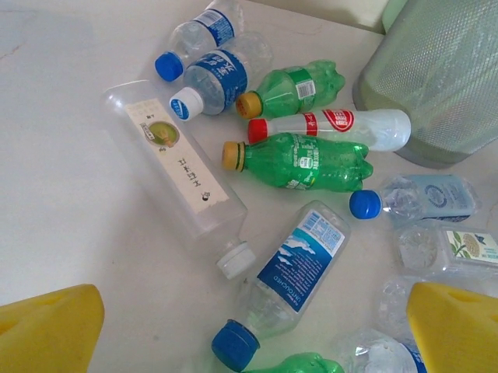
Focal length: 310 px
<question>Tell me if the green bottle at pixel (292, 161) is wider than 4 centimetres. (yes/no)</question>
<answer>Yes.</answer>
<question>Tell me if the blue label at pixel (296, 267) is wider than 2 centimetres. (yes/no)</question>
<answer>Yes.</answer>
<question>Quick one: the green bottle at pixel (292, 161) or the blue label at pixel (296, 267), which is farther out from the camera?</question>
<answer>green bottle</answer>
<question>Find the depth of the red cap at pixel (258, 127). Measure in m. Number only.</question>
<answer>0.348</answer>
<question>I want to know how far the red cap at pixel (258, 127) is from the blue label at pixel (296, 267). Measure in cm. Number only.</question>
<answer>17.0</answer>
